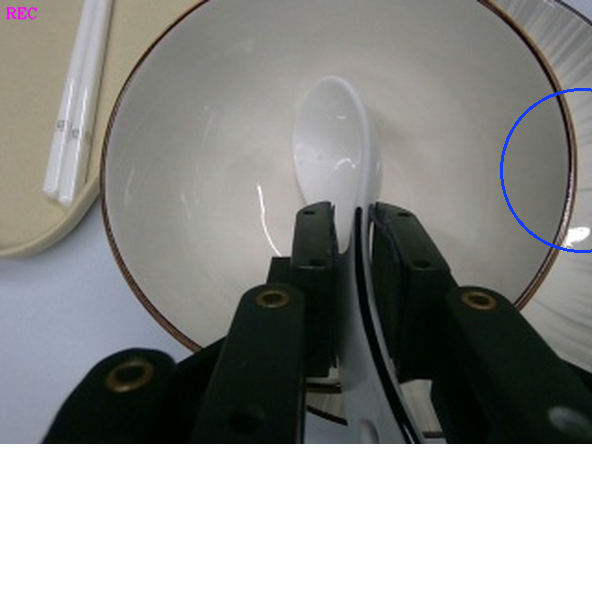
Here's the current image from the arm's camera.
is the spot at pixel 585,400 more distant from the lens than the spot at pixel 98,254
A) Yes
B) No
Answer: B)
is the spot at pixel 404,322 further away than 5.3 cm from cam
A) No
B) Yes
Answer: B)
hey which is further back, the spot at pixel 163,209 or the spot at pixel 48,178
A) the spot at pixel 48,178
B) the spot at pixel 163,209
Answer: A)
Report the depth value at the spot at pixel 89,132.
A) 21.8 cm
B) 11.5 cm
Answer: A)
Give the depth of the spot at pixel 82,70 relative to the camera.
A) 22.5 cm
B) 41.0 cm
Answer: A)
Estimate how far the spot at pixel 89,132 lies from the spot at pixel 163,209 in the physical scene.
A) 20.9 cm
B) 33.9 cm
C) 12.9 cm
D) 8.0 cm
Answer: D)
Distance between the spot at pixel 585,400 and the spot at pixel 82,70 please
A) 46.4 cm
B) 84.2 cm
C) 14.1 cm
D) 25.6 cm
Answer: D)
